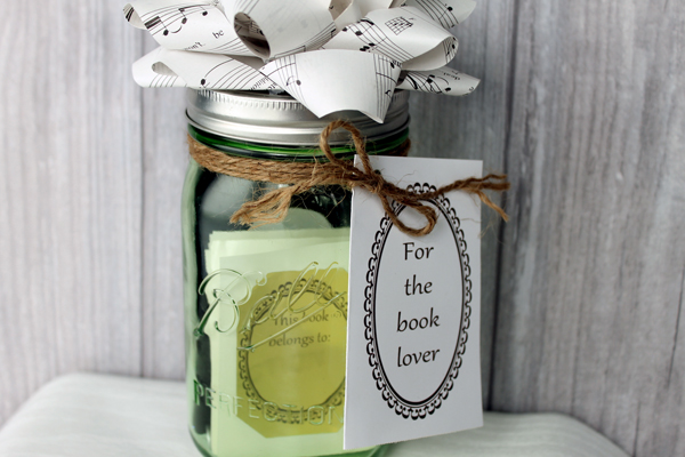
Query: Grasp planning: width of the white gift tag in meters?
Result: 0.053 m.
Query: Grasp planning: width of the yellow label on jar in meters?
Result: 0.045 m.
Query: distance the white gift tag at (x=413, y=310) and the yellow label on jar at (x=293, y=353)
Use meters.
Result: 0.055 m.
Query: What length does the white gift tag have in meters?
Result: 0.116 m.
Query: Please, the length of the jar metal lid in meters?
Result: 0.086 m.
